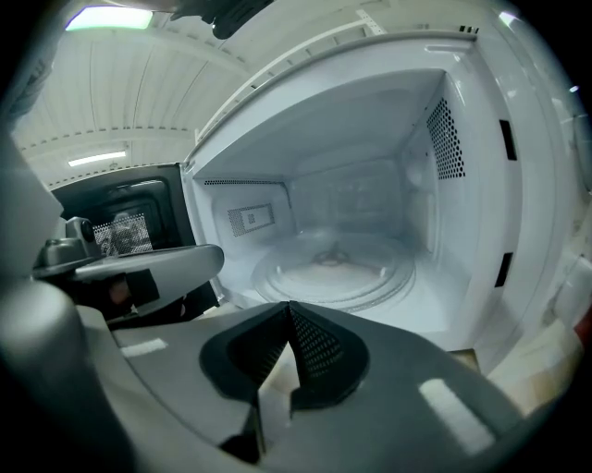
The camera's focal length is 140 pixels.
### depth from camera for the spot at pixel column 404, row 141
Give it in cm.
approximately 14.4 cm

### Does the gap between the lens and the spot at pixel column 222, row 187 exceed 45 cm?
no

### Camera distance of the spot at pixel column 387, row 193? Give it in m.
approximately 0.264 m

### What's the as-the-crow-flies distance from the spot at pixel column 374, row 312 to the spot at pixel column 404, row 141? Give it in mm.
approximately 221 mm

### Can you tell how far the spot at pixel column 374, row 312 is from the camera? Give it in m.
approximately 0.109 m

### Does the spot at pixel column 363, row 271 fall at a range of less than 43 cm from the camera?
yes

